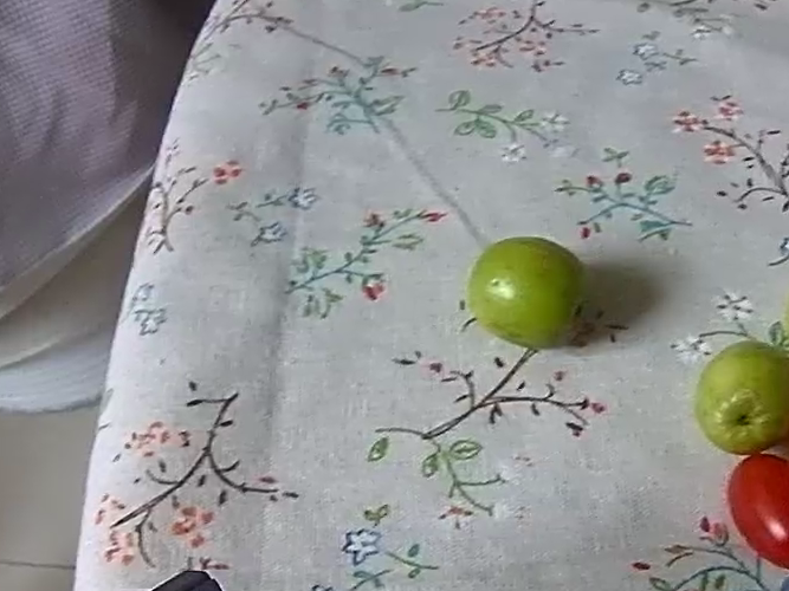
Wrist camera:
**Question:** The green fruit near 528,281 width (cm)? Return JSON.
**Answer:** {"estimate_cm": 3}

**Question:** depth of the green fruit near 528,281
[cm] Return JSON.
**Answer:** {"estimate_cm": 22}

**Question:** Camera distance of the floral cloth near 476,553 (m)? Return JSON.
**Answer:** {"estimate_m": 0.21}

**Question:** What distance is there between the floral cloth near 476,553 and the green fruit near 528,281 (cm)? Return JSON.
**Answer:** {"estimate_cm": 7}

